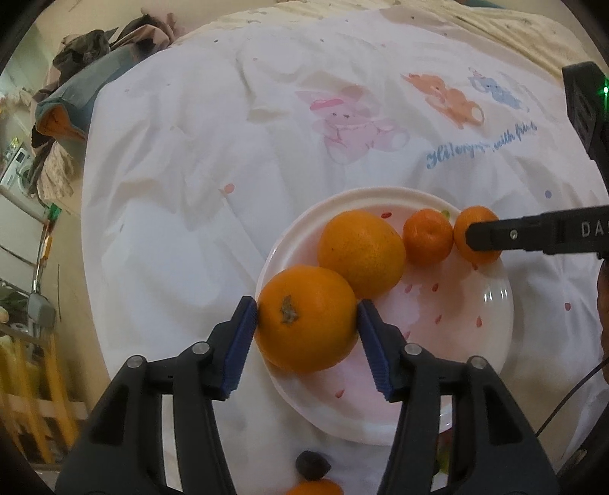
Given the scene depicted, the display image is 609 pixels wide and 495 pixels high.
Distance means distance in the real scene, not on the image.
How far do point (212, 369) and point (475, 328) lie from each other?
0.184 metres

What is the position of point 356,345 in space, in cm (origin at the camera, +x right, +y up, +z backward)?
(3.6, -7.3, -15.6)

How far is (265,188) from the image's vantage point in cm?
21.1

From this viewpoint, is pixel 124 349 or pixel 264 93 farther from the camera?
pixel 264 93

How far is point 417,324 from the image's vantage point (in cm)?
15.9

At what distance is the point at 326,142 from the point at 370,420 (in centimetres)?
25.2

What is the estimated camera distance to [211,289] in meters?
0.173

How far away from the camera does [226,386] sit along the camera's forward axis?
2.53 inches

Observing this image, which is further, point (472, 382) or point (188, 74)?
point (188, 74)

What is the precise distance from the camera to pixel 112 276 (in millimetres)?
180

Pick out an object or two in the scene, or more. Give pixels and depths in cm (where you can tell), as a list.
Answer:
- small tangerine (428, 238): 15.5 cm
- pink-and-white plate (463, 327): 14.8 cm
- large orange (306, 318): 10.4 cm
- dark little fruit (312, 465)

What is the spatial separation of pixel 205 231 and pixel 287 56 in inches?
14.31

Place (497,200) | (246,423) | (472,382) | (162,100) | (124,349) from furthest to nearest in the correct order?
(162,100) → (497,200) → (124,349) → (246,423) → (472,382)

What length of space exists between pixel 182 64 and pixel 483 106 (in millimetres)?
595

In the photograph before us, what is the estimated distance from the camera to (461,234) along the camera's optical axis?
14.2 centimetres

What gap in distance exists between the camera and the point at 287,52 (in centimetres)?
33.8

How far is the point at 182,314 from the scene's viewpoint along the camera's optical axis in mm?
163

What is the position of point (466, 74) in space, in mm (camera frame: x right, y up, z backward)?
(298, 317, -271)
